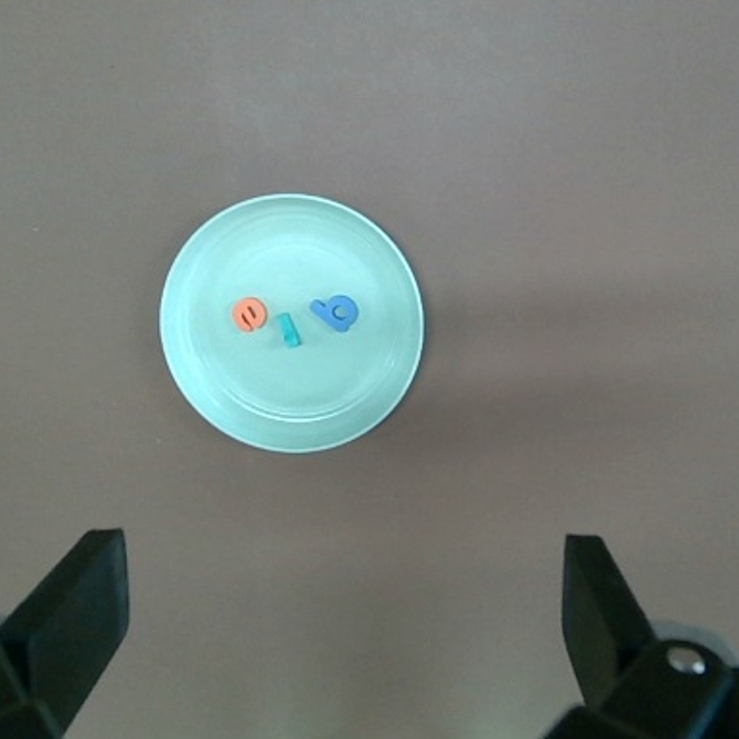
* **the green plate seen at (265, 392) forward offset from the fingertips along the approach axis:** 42 cm
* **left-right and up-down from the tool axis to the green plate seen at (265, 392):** left by 9 cm / down by 7 cm
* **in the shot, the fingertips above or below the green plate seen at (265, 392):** below
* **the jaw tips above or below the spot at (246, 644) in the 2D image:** above
